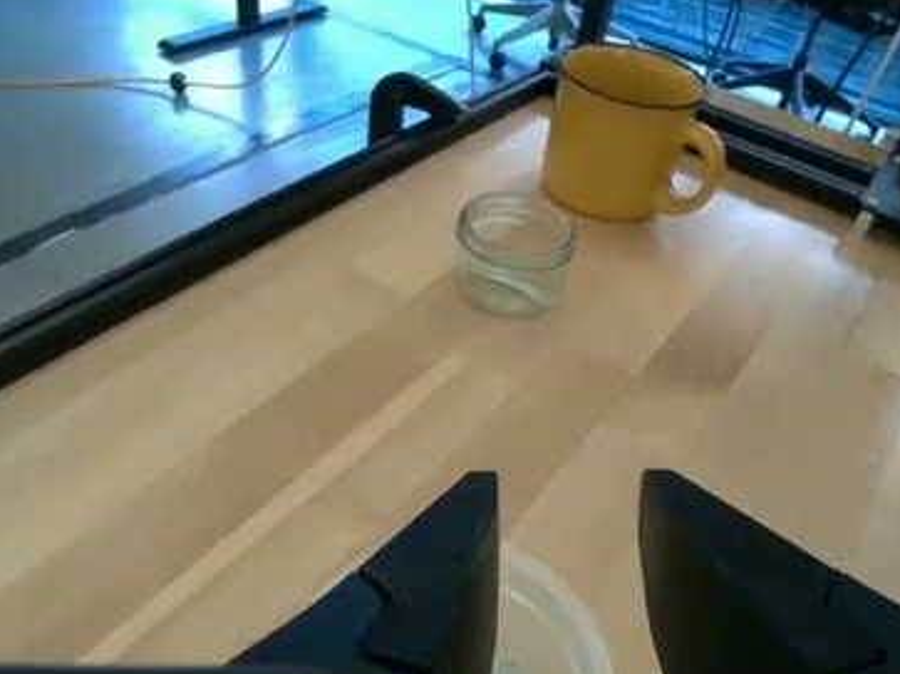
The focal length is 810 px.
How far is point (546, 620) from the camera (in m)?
0.294
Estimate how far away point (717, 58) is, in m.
3.207
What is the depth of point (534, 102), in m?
0.743
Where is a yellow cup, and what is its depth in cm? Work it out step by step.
Position in the image: (623, 132)
Endpoints: (553, 121), (721, 152)
Apparent span = sqrt((721 - 553)^2 + (152 - 121)^2) = 171 px
Real span: about 12.0 cm
Depth = focal length * real span / apparent span = 810 * 12.0 / 171 = 56.8 cm
